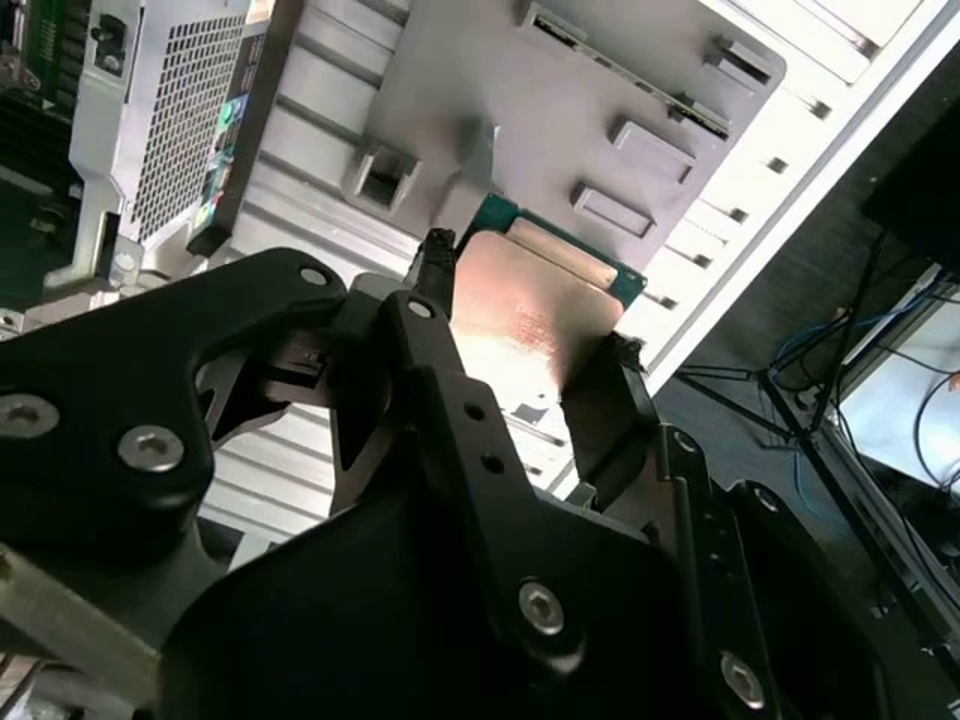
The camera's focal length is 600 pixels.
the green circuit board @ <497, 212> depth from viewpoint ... 13.4 cm.
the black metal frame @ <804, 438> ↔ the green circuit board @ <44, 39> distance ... 123.3 cm.
